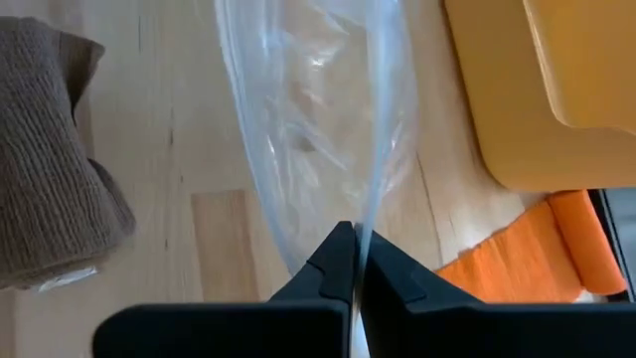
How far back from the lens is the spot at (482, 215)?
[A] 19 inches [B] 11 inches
B
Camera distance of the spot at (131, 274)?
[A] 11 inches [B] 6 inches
B
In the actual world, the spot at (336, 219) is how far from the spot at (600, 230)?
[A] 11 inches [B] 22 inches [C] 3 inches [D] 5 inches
A
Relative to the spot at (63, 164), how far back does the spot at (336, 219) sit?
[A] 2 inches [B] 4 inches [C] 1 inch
B
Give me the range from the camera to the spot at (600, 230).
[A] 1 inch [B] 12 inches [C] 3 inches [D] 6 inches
B
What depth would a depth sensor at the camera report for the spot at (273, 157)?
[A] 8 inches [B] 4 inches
A
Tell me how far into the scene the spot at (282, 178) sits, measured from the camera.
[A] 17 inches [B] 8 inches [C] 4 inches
B
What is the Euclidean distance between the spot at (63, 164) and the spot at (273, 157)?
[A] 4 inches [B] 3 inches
A
